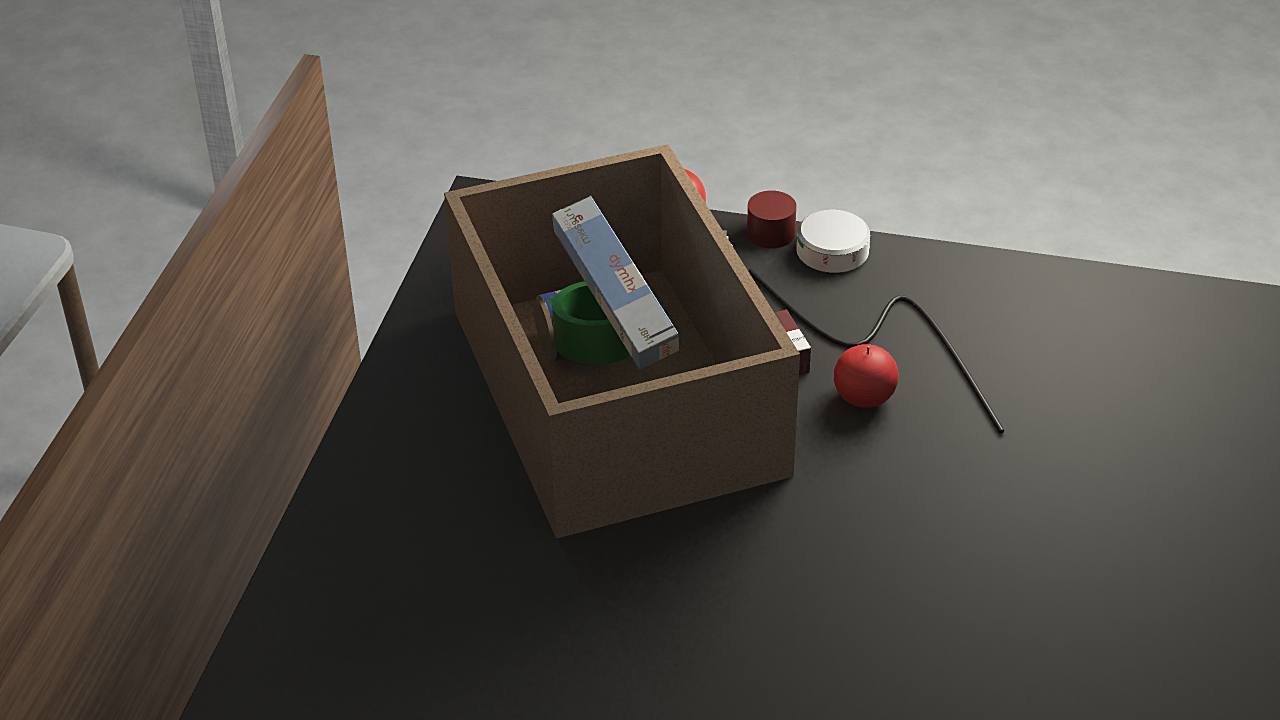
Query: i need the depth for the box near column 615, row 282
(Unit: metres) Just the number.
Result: 2.12
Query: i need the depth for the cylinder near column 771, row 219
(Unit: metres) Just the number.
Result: 2.41
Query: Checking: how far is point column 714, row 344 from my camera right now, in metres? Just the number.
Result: 2.27
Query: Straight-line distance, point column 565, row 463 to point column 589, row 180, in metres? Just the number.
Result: 0.40
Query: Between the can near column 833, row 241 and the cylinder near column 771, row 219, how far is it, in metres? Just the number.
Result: 0.08
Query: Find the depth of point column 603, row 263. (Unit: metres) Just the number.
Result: 2.14
